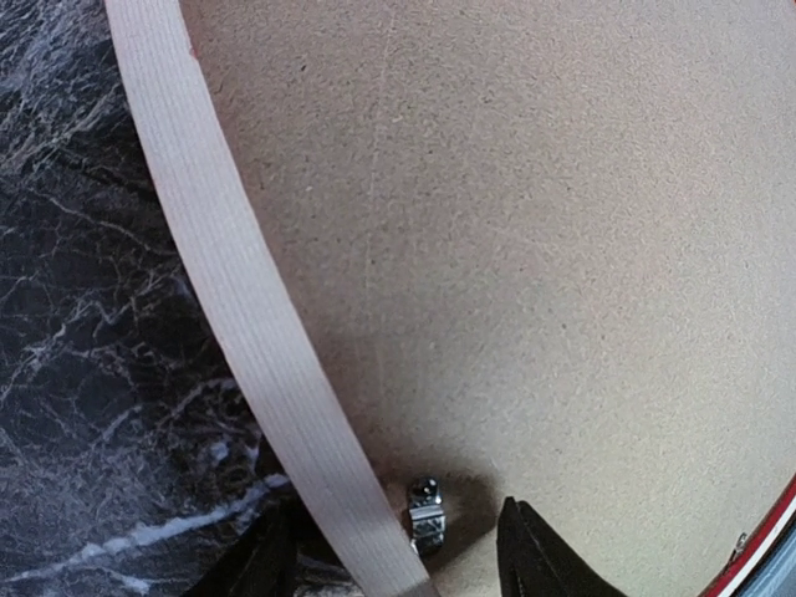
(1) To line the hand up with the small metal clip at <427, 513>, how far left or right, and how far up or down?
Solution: Correction is 0.7 centimetres right and 0.3 centimetres up.
